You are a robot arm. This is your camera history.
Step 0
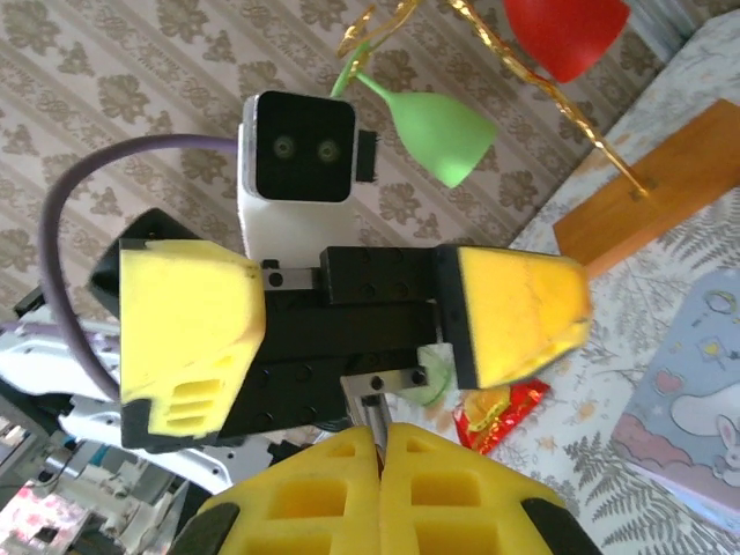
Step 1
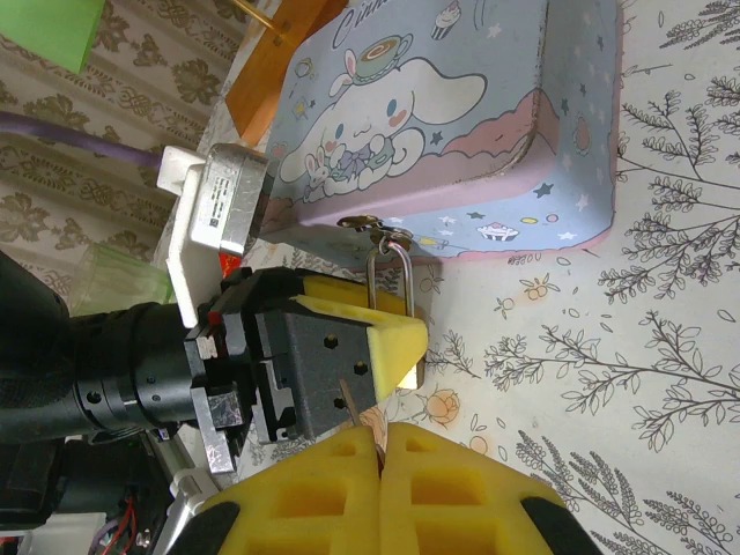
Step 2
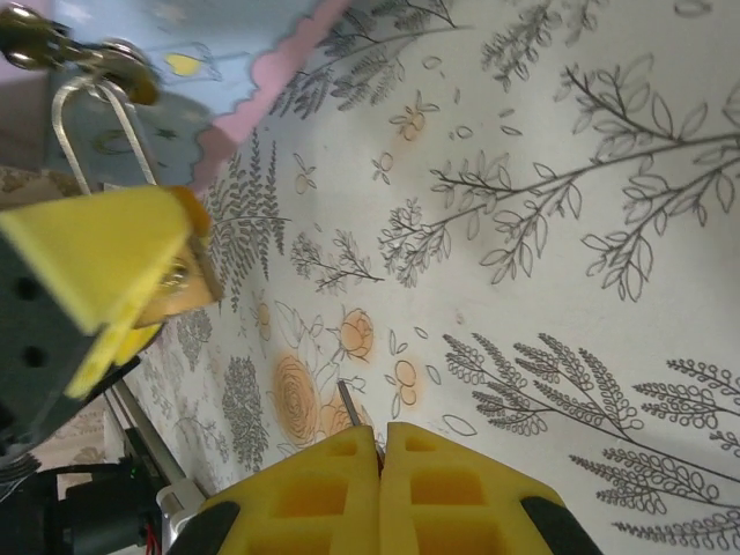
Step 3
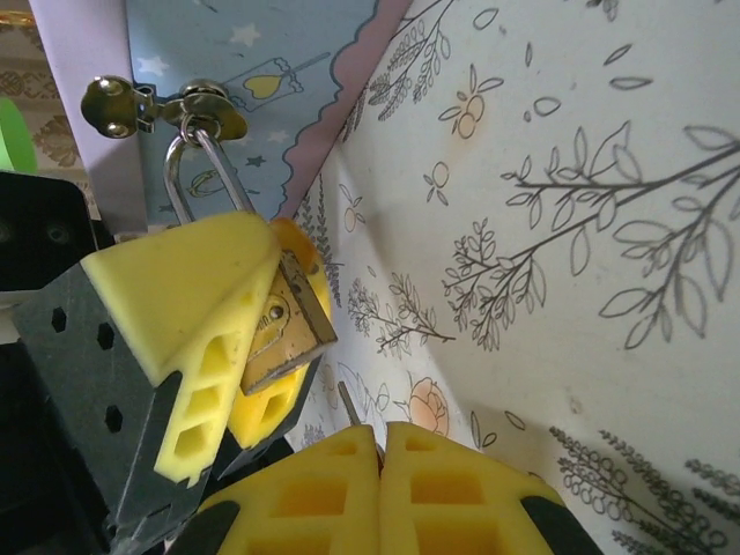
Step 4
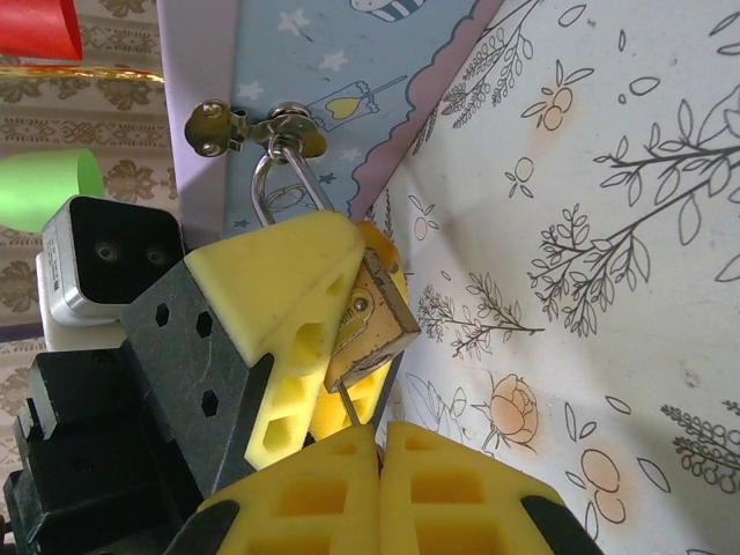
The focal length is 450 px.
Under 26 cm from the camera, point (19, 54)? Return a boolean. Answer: false
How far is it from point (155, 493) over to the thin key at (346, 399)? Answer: roughly 5.4 cm
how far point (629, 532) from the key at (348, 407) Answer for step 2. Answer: roughly 9.4 cm
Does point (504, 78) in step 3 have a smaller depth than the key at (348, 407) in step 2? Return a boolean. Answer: true
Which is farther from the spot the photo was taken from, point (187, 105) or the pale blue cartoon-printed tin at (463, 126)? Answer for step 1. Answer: point (187, 105)
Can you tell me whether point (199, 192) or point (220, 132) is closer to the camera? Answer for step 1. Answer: point (199, 192)
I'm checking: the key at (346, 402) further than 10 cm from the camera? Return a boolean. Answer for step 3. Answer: true
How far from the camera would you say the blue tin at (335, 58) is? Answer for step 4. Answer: roughly 11.4 cm
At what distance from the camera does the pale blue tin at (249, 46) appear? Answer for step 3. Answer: roughly 10.4 cm
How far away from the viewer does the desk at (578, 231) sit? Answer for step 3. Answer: roughly 6.8 cm
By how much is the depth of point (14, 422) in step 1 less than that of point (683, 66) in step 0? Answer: 40.5 cm
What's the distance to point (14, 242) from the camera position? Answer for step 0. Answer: roughly 66.9 cm
